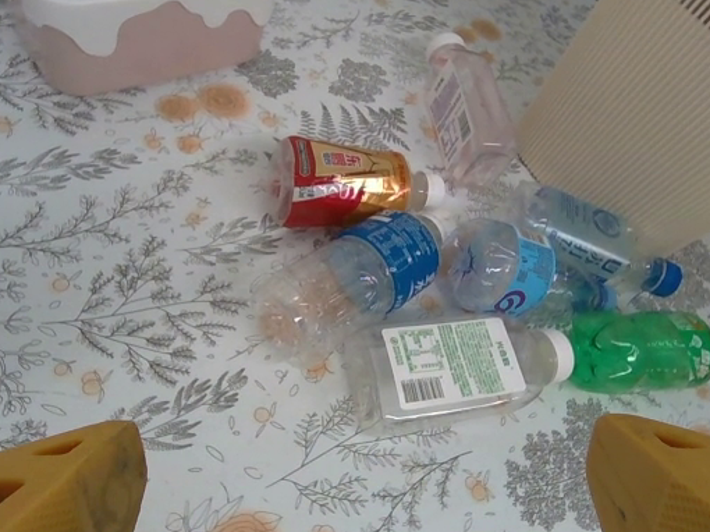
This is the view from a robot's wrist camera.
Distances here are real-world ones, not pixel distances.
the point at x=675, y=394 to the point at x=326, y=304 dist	32.0 centimeters
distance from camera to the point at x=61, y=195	37.0 centimeters
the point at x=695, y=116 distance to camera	39.5 centimeters
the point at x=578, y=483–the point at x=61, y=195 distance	41.0 centimeters
